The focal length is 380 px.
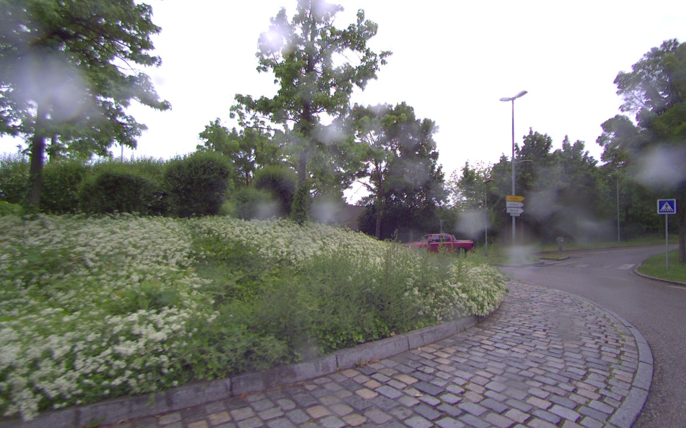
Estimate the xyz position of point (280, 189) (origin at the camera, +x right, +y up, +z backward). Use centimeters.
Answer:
(-196, 73, -1188)

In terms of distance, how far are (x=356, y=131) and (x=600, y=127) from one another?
16741 mm

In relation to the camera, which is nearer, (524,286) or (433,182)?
(524,286)

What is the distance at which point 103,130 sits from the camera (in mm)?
6335

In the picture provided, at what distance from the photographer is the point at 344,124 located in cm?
1013

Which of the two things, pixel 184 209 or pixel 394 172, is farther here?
pixel 394 172

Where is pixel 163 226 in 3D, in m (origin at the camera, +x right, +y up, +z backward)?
(-3.11, -0.20, -6.58)

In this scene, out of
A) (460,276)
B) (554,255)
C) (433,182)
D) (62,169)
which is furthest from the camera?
(433,182)

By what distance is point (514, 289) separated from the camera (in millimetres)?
9079

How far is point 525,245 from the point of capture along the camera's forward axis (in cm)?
3544

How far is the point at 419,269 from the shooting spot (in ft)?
18.3

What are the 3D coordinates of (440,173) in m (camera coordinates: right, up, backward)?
(9.44, 3.82, -36.57)

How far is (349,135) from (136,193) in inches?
191

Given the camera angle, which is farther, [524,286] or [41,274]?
[524,286]

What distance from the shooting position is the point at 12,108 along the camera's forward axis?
7101mm

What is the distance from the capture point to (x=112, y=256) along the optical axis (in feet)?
14.9

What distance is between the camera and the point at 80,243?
5269 millimetres

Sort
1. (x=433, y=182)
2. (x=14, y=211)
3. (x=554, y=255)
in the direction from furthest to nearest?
(x=433, y=182), (x=554, y=255), (x=14, y=211)

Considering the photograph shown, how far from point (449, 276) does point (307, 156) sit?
250 inches

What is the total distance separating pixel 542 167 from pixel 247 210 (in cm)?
3398

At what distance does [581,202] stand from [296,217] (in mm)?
39954

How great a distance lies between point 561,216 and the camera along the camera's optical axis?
46492 millimetres

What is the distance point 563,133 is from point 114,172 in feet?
150
